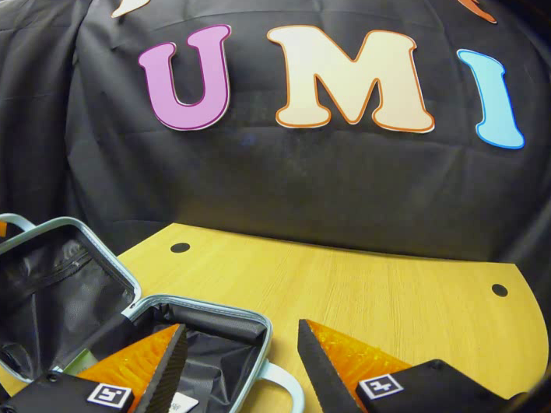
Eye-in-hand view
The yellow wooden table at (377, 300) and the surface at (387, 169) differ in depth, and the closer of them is the yellow wooden table at (377, 300).
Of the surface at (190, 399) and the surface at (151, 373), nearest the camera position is the surface at (151, 373).
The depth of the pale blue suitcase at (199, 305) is 0.326 m.
